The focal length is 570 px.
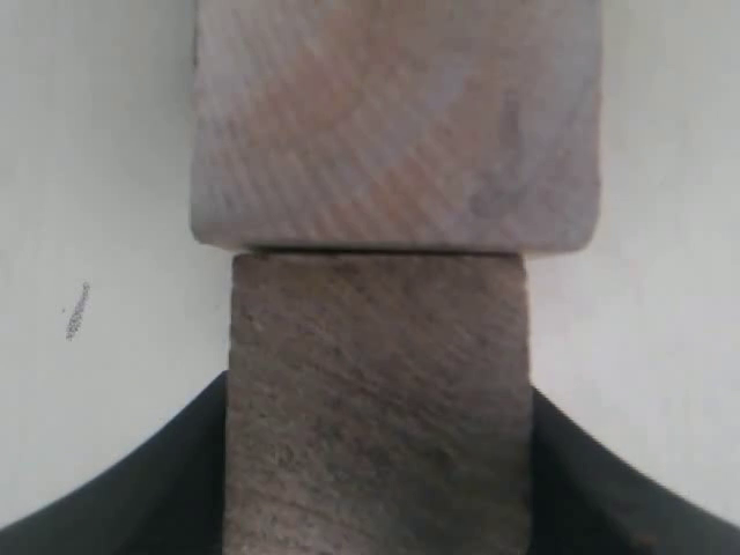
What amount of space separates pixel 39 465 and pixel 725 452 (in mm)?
157

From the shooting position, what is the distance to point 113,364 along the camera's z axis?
12.9 centimetres

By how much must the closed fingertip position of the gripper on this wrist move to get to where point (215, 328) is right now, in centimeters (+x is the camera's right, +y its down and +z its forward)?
(-3.4, -1.5, 1.0)

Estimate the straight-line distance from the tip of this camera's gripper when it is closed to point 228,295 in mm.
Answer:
40

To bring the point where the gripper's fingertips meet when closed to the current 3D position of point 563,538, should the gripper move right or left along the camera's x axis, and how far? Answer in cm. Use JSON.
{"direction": "right", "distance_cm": 2.8}

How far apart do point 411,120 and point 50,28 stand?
4.14 inches

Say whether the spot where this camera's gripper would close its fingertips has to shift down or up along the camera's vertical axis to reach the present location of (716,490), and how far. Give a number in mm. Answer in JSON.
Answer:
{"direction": "down", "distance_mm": 24}

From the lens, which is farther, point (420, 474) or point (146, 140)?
point (146, 140)

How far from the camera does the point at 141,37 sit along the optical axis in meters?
0.133

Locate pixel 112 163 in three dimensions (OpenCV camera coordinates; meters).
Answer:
(-0.058, -0.021, 0.131)

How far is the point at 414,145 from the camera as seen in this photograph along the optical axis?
2.78 inches

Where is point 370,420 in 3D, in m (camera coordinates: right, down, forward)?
(0.000, 0.023, 0.078)

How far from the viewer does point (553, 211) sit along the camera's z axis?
7.1cm

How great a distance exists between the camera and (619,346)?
0.136 meters

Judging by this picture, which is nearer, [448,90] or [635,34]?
[448,90]

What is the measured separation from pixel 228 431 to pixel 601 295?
0.095m

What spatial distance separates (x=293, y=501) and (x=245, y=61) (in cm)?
5.8

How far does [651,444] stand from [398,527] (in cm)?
8.5

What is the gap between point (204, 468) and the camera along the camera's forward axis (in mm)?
86

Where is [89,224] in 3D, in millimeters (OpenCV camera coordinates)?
(-63, -7, 130)

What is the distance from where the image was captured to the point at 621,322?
136 millimetres

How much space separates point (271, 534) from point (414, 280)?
39 mm

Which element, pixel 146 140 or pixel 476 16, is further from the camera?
pixel 146 140

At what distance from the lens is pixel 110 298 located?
5.10 inches

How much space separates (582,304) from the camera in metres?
0.135
